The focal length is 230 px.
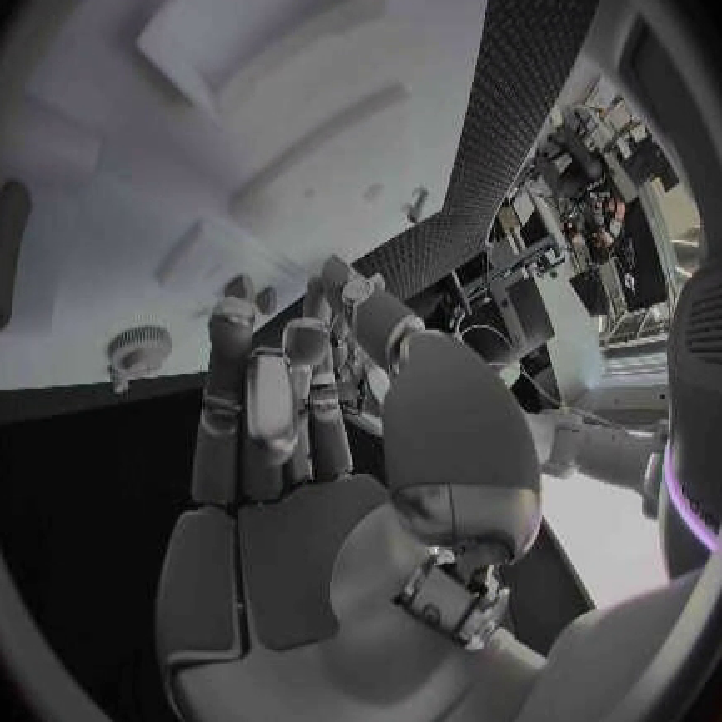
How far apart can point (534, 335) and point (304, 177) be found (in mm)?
1364

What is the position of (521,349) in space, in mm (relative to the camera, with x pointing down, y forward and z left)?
(-41, 1018, -850)

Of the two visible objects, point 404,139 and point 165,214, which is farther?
point 404,139

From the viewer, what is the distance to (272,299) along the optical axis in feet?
0.627

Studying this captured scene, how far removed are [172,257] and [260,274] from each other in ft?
0.249

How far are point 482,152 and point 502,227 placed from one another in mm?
1315

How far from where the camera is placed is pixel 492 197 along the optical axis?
10.41 inches

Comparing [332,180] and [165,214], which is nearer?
[165,214]

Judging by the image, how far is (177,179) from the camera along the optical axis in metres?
0.068

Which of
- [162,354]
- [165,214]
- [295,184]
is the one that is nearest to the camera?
[165,214]

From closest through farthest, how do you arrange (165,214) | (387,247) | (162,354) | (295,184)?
(165,214) < (295,184) < (162,354) < (387,247)

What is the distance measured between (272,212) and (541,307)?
4.588ft

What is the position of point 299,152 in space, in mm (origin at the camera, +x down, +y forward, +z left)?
(-86, 93, 31)

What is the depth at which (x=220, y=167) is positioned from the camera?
7.8cm

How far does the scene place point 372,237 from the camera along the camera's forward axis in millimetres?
222

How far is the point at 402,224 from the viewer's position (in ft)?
0.734

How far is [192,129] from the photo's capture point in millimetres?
55

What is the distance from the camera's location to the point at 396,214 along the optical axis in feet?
0.647

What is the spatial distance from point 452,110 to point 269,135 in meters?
0.116

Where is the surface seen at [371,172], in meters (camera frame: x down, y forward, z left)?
(-0.101, 0.130, -0.008)

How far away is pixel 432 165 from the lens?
0.151 metres

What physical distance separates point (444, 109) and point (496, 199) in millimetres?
244

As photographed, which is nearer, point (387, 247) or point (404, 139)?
point (404, 139)
